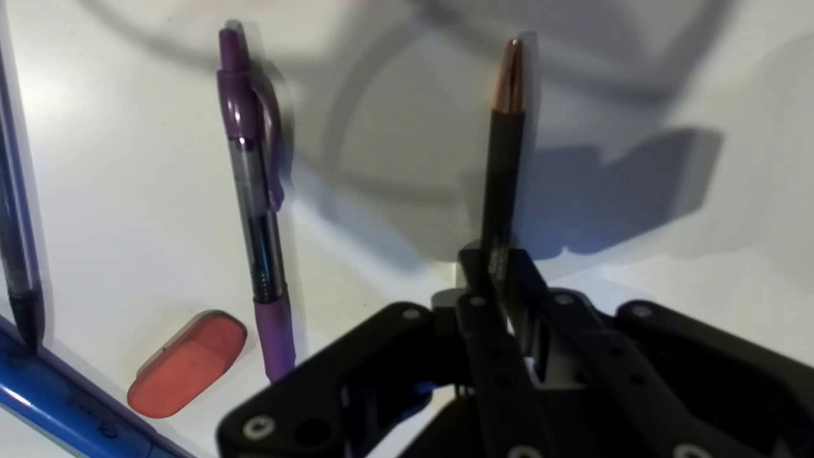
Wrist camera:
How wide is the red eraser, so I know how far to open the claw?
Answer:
2.4 cm
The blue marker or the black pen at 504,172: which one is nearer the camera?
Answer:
the black pen
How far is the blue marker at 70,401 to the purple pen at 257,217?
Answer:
12.1 cm
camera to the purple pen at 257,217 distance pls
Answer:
15.9 cm
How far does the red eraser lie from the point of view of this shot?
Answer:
18.6 cm
